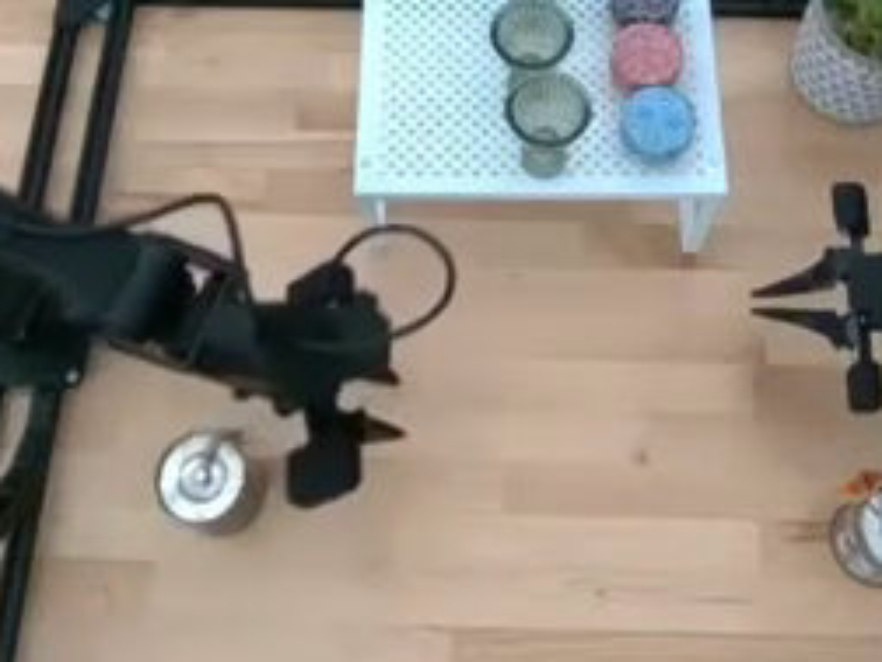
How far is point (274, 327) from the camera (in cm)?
70.7
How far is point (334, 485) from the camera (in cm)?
78.0
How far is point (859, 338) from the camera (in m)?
0.91
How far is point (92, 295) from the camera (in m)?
0.71
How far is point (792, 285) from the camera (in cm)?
94.3
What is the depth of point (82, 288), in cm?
70.9
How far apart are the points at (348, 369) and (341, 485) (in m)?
0.08
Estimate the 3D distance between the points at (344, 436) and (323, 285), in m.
0.13
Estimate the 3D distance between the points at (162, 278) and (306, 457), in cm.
17.2
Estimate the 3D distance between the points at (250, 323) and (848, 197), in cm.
50.6
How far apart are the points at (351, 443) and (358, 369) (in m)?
0.06
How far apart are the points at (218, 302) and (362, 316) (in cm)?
10.9
